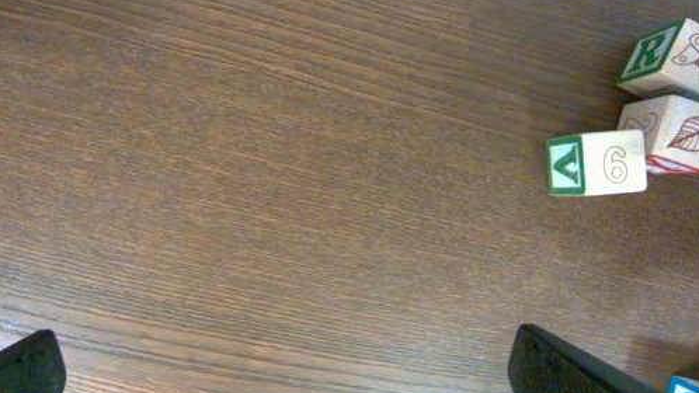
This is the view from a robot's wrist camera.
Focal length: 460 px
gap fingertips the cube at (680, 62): 24.6 cm
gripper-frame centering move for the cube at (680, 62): 18.9 cm right, 3.2 cm up
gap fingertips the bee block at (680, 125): 23.5 cm
